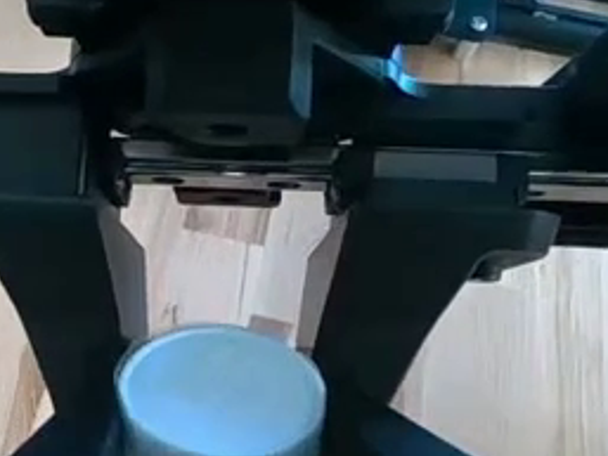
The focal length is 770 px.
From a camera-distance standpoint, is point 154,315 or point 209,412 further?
point 154,315

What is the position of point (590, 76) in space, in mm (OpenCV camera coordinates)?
(40, -21, 120)

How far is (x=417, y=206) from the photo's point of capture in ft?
0.397

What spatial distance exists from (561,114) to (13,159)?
0.080 meters

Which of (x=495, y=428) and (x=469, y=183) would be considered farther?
(x=495, y=428)

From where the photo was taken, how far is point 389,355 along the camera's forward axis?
0.133 m

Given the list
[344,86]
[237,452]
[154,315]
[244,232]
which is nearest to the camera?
[237,452]

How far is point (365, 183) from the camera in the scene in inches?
4.82

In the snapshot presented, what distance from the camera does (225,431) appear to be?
0.090 metres

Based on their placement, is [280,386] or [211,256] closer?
[280,386]

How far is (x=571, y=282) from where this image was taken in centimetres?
42.8

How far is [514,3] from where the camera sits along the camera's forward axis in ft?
1.641

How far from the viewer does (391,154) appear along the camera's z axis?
0.401 feet

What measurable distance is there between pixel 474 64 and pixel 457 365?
19.5 centimetres

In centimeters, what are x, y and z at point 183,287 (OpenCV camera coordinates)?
(-6.1, 3.0, 38.0)

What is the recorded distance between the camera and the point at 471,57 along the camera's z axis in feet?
1.625

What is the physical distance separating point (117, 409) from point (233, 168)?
0.050 m

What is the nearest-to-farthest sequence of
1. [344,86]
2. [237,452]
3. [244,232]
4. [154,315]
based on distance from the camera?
[237,452], [344,86], [154,315], [244,232]

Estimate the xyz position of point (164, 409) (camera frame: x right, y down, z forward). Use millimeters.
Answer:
(-17, 22, 91)

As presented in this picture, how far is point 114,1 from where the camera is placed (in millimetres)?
99

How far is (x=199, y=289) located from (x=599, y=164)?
0.280 meters

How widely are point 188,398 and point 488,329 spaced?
329mm
